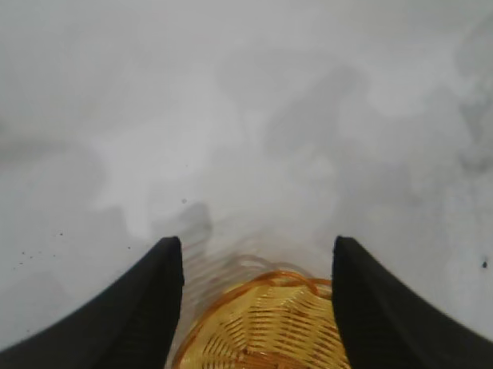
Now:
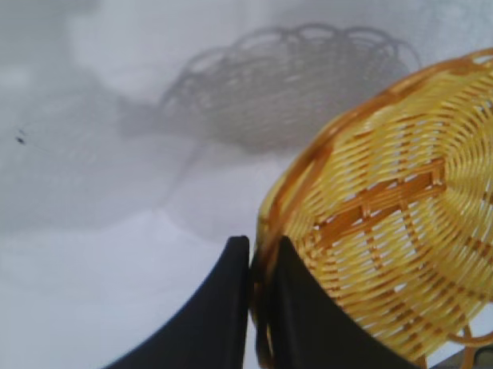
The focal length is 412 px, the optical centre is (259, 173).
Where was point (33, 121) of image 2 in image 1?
hidden
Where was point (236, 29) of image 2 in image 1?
[286, 239]
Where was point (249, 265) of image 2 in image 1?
on the gripper
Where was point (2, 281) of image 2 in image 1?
out of view
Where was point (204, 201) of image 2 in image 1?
out of view
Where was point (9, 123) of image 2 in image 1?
hidden
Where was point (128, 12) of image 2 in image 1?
[207, 245]
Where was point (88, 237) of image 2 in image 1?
out of view
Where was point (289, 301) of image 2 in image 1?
on the gripper
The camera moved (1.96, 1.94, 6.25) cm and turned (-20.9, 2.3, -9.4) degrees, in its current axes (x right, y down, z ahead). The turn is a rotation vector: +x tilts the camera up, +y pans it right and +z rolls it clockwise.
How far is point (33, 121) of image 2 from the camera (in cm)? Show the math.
Same point in image 1: hidden, so can't triangulate
Depth ≈ 19.5 cm
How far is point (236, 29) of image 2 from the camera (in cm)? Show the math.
Same point in image 1: (286, 239)
Lens distortion: small
Corrected for the turn = (286, 239) rotated by (20.9, -2.3, 9.4) degrees = (271, 90)
Parallax in y = 90 - 29 = 61 px
Pixels from centre = 90 - 173 = -83 px
Depth = (focal length × move down - pixels from centre × move ahead) / parallax = (412 × 1.94 - (-83) × 6.25) / 61 = (799.28 - (-518.75)) / 61 = 1318.03 / 61 = 21.6 cm
